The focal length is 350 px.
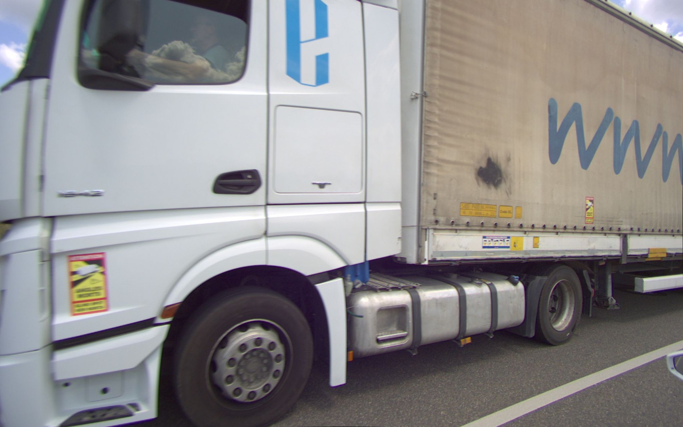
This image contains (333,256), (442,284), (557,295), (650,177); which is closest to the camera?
(333,256)

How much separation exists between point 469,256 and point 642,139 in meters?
3.56

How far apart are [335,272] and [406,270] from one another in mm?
672

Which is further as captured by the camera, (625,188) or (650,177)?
(650,177)

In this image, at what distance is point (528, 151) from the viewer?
151 inches

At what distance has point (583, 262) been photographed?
4.26 metres

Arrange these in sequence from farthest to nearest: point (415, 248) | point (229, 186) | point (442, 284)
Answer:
point (442, 284) → point (415, 248) → point (229, 186)

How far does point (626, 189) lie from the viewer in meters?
4.74

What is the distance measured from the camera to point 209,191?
2240mm

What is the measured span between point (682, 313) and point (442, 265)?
18.8ft

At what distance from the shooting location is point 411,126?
2975 millimetres

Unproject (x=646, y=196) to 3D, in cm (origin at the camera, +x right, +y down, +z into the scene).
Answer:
(426, -27, 494)

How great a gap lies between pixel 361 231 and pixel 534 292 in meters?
2.43

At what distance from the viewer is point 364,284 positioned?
3368mm

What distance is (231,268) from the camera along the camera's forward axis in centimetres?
225

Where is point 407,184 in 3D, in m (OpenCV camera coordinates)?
(0.53, -0.25, 2.94)

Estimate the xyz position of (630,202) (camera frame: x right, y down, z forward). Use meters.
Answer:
(3.90, -0.18, 4.78)

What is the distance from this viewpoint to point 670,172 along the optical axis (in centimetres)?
535

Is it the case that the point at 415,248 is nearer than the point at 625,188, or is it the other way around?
the point at 415,248

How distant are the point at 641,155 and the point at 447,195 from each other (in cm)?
370

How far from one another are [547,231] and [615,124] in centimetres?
199

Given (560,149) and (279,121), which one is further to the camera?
(560,149)

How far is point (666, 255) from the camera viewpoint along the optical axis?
5240mm
